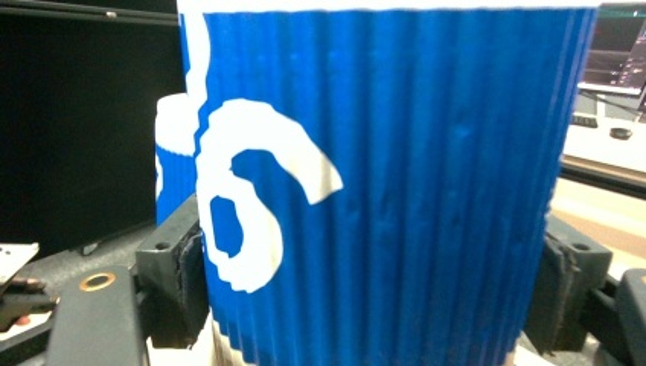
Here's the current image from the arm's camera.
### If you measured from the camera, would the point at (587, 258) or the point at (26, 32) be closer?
The point at (587, 258), it seems.

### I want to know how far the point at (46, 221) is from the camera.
Estimated at 108.3 centimeters.

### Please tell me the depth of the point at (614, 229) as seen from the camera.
Depth: 117.4 centimeters.

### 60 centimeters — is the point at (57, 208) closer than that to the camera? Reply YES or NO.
NO.

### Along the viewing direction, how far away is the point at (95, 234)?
The depth is 122.8 centimeters.

